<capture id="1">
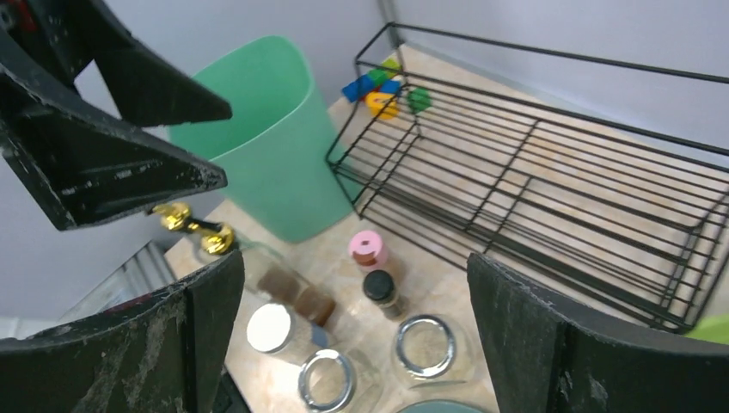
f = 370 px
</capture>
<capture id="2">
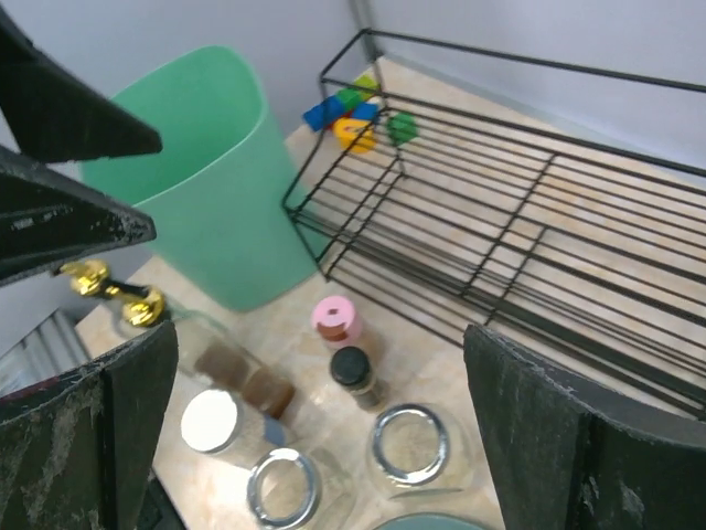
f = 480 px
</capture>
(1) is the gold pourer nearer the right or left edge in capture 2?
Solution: left
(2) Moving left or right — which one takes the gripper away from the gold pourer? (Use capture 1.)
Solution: right
